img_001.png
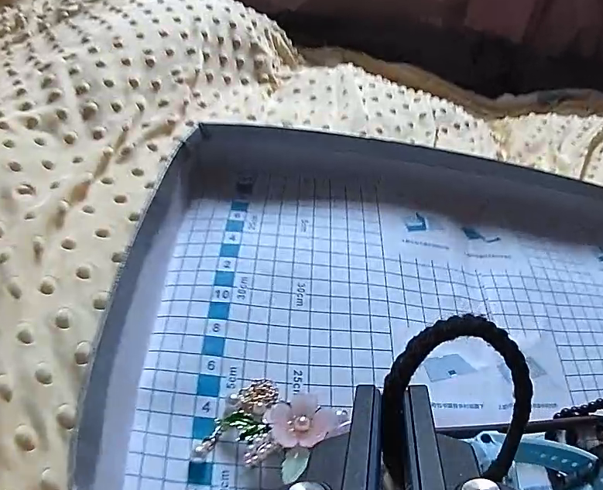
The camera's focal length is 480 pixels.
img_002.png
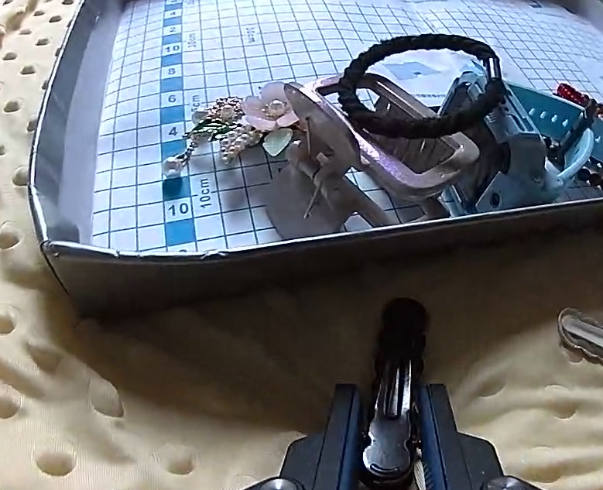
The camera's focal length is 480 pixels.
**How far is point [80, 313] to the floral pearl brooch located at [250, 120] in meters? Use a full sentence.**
The direct distance between point [80, 313] and the floral pearl brooch located at [250, 120] works out to 0.087 m.

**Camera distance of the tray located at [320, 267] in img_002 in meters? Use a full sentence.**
The picture puts the tray located at [320, 267] in img_002 at a depth of 0.127 m.

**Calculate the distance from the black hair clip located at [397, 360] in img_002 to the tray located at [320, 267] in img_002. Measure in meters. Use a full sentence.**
Going straight from the black hair clip located at [397, 360] in img_002 to the tray located at [320, 267] in img_002 covers 0.032 m.

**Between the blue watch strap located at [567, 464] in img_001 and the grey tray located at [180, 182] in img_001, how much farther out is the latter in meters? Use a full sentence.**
Relative to the blue watch strap located at [567, 464] in img_001, the grey tray located at [180, 182] in img_001 is further back by 0.110 m.

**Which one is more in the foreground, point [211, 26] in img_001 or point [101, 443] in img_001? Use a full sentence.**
When point [211, 26] in img_001 and point [101, 443] in img_001 are compared by distance to the camera, the closer is point [101, 443] in img_001.

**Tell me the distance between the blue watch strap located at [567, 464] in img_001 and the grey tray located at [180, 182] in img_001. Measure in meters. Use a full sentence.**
The blue watch strap located at [567, 464] in img_001 and the grey tray located at [180, 182] in img_001 sit about 0.245 m from each other.

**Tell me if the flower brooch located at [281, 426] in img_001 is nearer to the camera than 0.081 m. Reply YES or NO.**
NO

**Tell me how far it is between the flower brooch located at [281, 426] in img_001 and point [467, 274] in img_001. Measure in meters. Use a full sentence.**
As the crow flies, the flower brooch located at [281, 426] in img_001 to point [467, 274] in img_001 is 0.148 m.

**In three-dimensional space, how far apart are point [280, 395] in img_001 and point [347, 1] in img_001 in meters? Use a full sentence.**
The distance from point [280, 395] in img_001 to point [347, 1] in img_001 is 1.000 m.

